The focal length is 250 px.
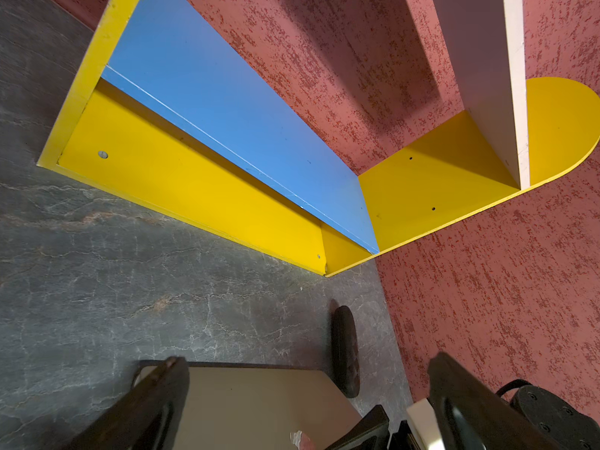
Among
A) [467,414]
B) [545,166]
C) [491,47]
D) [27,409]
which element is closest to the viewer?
[467,414]

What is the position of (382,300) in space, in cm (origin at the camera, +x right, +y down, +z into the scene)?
(27.2, 23.2, 82.4)

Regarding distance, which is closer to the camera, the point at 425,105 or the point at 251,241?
the point at 251,241

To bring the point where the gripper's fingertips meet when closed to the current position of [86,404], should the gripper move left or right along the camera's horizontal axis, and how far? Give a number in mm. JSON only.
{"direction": "left", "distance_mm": 185}

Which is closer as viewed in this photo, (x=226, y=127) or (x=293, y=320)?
(x=226, y=127)

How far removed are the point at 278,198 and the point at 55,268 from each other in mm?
371

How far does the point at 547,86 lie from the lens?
0.421 metres

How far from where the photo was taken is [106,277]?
0.270 m

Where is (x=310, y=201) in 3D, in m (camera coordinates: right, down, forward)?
(0.016, -0.031, 0.369)

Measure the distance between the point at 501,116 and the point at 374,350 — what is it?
0.549 meters

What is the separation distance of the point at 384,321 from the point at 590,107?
62.5 centimetres

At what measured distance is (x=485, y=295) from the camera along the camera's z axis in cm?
72.8

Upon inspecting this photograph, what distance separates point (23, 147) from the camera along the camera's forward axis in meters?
0.259

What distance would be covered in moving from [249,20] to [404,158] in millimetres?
390

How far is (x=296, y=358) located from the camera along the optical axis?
1.405 feet

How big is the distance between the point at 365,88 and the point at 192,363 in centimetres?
54.1

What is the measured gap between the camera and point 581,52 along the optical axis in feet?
1.653

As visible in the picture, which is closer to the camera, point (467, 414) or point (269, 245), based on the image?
point (467, 414)

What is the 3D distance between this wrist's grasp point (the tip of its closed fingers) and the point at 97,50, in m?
0.242

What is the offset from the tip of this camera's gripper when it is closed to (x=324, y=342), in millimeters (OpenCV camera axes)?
(46, 169, 408)

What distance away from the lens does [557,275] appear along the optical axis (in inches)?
25.22

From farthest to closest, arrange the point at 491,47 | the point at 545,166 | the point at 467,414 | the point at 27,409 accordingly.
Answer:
the point at 545,166 → the point at 491,47 → the point at 27,409 → the point at 467,414

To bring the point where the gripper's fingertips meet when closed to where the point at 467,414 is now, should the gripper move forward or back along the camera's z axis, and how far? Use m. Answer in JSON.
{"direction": "back", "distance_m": 0.024}

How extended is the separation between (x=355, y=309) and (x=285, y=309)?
10.76 inches

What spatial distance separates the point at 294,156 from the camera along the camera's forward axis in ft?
1.278

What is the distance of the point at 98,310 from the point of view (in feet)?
0.831

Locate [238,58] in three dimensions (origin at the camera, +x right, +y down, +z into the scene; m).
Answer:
(-0.090, -0.230, 0.374)
